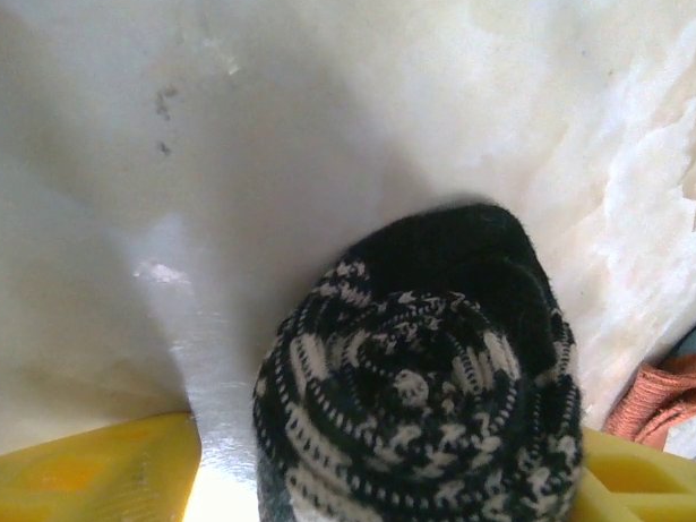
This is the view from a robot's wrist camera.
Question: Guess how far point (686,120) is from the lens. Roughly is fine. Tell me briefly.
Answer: The distance between the lens and point (686,120) is 11cm.

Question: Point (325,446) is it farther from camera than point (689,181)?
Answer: No

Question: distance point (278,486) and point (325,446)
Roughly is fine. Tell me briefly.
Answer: distance from point (278,486) to point (325,446) is roughly 1cm

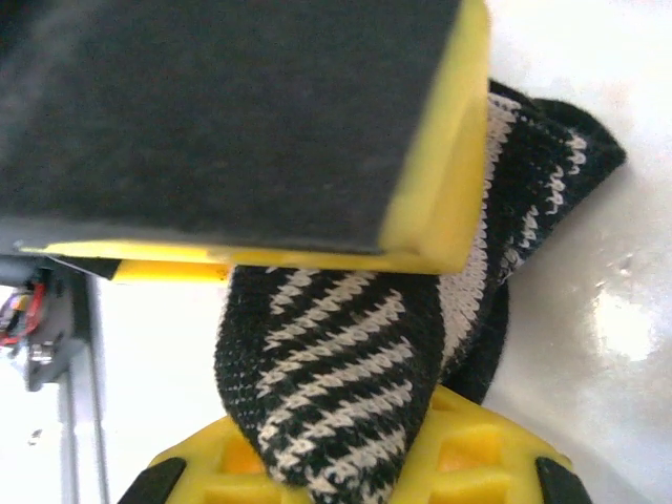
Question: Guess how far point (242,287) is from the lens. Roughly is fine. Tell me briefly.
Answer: The distance between the lens and point (242,287) is 7cm.

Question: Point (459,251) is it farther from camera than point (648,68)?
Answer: No

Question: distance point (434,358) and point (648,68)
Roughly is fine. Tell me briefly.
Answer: distance from point (434,358) to point (648,68) is roughly 8cm

